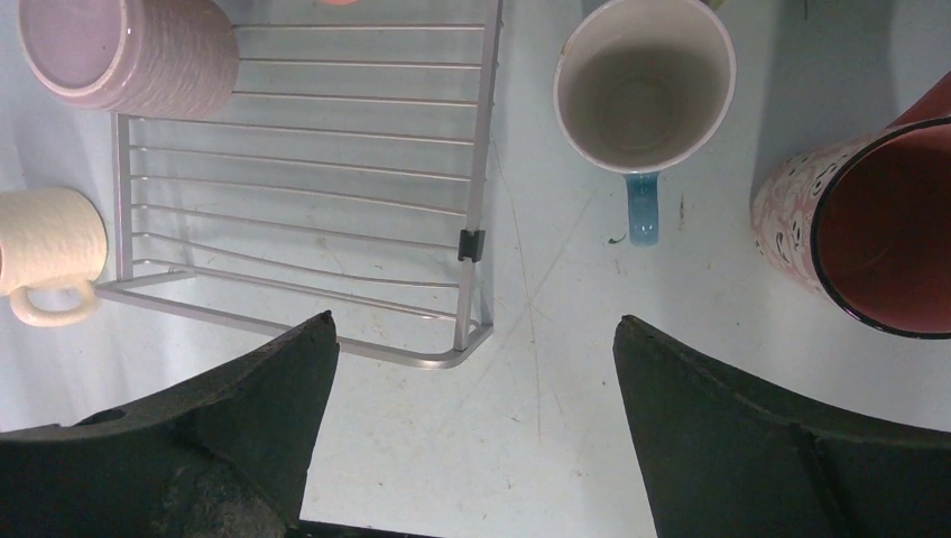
### Quick one, camera's view: which side of the speckled pink mug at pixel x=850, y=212 is closer to the gripper, right or left?
left

### Would cropping away the right half of this picture keep the speckled pink mug in view?
no

